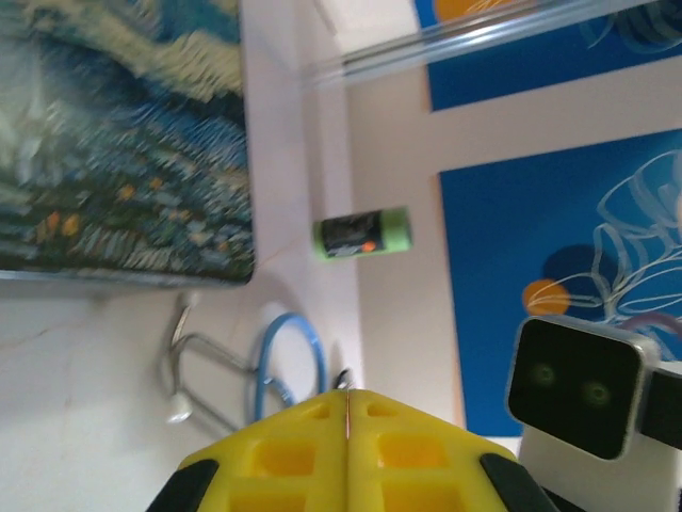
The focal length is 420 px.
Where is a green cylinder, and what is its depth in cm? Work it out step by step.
Position in the image: (379, 232)
Endpoints: (313, 240), (410, 228)
Span in the image = √((410 − 313)² + (240 − 228)²) = 98 px
Physical span ≈ 11.2 cm
Depth = focal length × physical span ÷ span in the image = 420 × 11.2 ÷ 98 = 48.0 cm
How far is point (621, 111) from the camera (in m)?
0.630
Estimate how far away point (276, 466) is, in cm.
7.3
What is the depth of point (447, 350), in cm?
64.7
